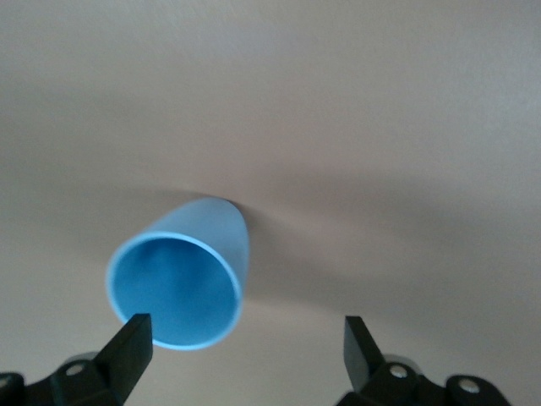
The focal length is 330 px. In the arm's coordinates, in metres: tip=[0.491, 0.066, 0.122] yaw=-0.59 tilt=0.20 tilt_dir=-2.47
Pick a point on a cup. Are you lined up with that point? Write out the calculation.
Cup: pixel (181, 272)
Spot straight below the gripper: (266, 230)
Offset right in the picture: about -0.063 m
Offset up in the picture: about -0.017 m
Picture right, in the arm's axes = (cos(yaw), sin(yaw)) = (cos(-0.59), sin(-0.59)) = (0.831, -0.556)
Picture up, in the arm's axes = (-sin(yaw), cos(yaw)) = (0.556, 0.831)
Move = offset right * picture right + offset up * picture up = -0.063 * (0.831, -0.556) + (-0.017) * (0.556, 0.831) = (-0.062, 0.021) m
Target = tip + move = (0.491, 0.066) + (-0.062, 0.021) = (0.429, 0.087) m
Length of the move = sqrt((-0.062)^2 + 0.021^2) = 0.065 m
Lined up (within 0.02 m)? 0.065 >= 0.02, so no
